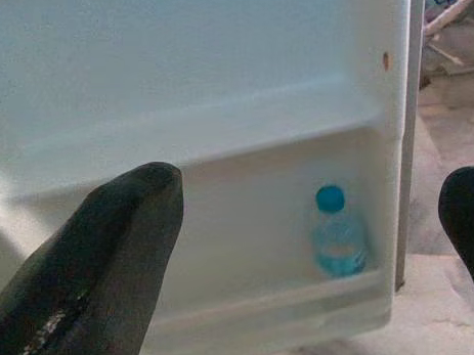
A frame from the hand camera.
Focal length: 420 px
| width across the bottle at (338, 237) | 57 millimeters. |
